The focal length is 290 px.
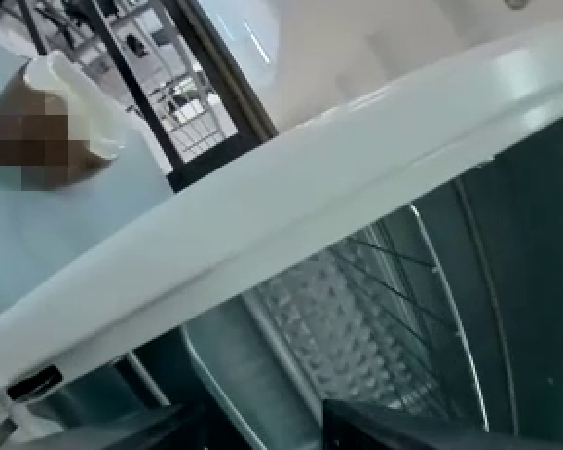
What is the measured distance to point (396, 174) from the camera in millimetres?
68

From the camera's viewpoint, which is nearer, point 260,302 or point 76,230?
point 76,230

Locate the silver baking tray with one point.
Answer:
[244, 404]

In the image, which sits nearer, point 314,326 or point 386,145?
point 386,145

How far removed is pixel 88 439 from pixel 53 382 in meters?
0.028

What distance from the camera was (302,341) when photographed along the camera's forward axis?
1.076 feet

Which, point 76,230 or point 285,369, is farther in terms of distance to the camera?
point 285,369

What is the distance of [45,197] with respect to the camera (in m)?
0.188

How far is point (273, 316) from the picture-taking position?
0.324m

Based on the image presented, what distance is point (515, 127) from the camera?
0.072 m

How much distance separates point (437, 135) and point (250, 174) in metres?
0.046

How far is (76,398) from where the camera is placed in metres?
0.096

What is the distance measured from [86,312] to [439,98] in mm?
101

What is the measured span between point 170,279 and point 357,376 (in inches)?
13.75

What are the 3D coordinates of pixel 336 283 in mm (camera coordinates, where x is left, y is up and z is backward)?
(-62, -66, -327)

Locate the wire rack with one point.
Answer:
(439,300)

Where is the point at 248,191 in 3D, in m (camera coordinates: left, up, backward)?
(0.007, 0.007, -0.063)

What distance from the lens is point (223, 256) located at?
6.5 cm

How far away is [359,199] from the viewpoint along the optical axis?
69 mm
